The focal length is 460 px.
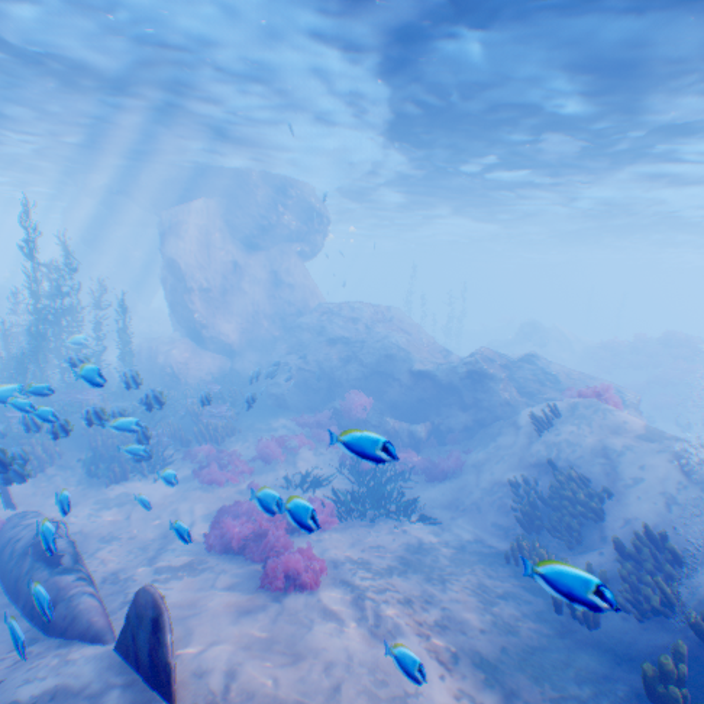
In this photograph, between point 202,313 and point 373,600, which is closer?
point 373,600

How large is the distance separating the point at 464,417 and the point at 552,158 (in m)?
13.0

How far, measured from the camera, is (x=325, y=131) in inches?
779

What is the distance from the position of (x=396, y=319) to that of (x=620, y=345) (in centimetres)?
1956

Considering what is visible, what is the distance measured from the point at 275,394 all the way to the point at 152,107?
40.2 ft

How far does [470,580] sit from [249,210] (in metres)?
23.1

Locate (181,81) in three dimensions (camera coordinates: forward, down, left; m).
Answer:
(15.90, -8.85, 5.57)

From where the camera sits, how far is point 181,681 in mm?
5043

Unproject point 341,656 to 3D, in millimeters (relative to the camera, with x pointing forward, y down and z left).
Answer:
(6082, 4112, 137)

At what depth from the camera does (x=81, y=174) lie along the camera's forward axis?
31544 mm

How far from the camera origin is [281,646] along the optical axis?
6048 millimetres

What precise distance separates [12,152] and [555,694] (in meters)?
34.0

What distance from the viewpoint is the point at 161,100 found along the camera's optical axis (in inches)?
697

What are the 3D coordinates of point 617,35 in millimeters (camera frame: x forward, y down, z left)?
(11317, -7661, -6483)

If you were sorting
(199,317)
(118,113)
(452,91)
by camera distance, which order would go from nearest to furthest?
1. (452,91)
2. (118,113)
3. (199,317)

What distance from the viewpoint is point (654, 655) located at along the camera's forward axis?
6.51m

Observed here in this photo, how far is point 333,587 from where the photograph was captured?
27.1 feet

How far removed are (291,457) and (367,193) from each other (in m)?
21.2

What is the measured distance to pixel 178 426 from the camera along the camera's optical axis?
747 inches

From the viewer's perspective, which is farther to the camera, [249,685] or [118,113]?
[118,113]

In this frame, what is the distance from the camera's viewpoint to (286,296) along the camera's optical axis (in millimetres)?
27256

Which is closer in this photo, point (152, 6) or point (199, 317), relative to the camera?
point (152, 6)

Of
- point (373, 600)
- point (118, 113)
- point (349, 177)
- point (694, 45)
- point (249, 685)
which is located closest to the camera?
point (249, 685)
